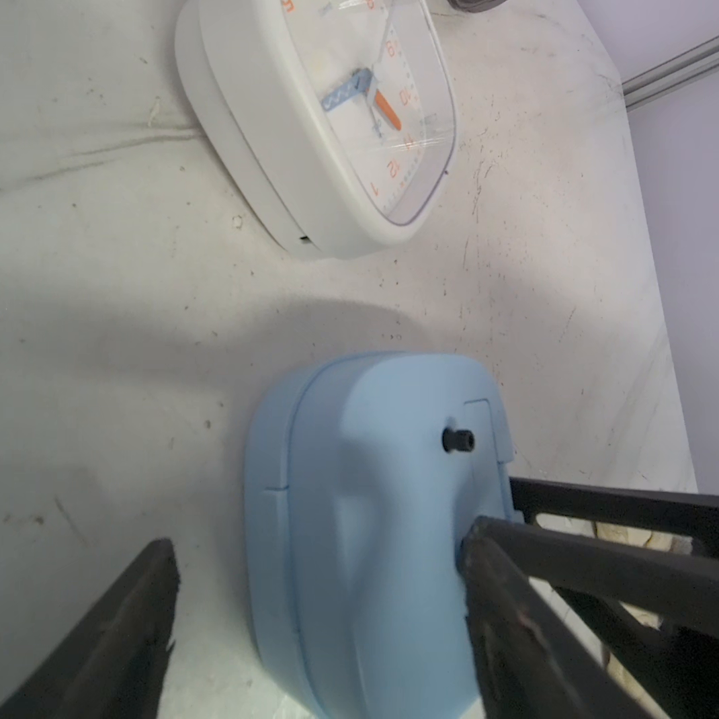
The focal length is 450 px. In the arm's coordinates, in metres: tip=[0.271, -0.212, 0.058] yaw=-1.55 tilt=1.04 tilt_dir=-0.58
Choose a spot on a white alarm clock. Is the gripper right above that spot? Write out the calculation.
White alarm clock: at (267, 73)
Going straight down, the gripper lands at: (226, 546)
Gap right in the picture ≈ -0.024 m (measured in the arm's xy plane; from this camera angle, the point appears right of the landing spot)
Gap up in the picture ≈ 0.103 m
Picture right, in the arm's axes = (cos(yaw), sin(yaw)) = (cos(-1.55), sin(-1.55)) = (0.021, -1.000)
Picture up, in the arm's axes = (-sin(yaw), cos(yaw)) = (1.000, 0.021)
Move = gap right · picture right + gap up · picture up = -0.024 · (0.021, -1.000) + 0.103 · (1.000, 0.021) = (0.102, 0.026) m
Goal = tip + move = (0.271, -0.212) + (0.102, 0.026) = (0.373, -0.186) m
Length of the move = √(0.102² + 0.026²) = 0.105 m
Lined up (within 0.02 m)? 0.105 ≥ 0.02, so no
